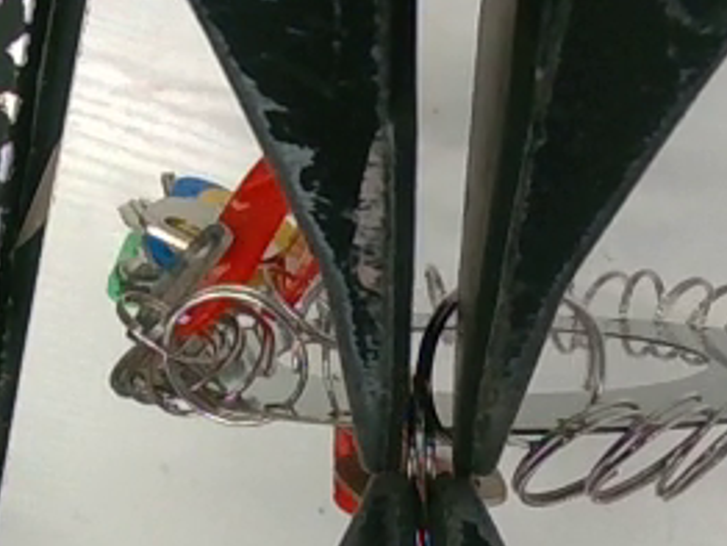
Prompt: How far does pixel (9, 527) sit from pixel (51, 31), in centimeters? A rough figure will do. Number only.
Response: 17

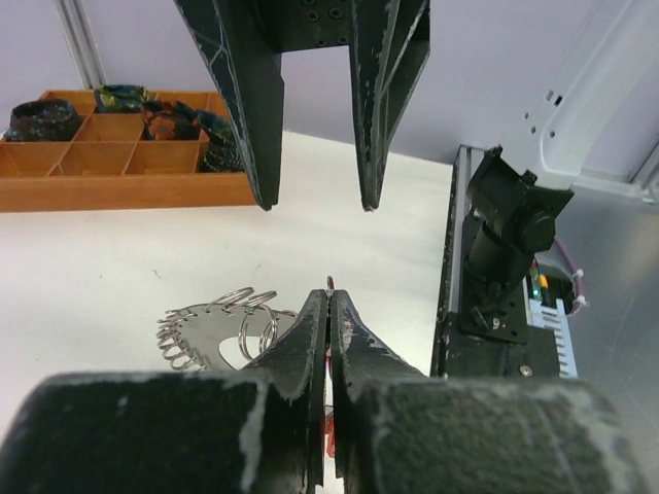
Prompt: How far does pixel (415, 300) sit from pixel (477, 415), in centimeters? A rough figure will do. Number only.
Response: 42

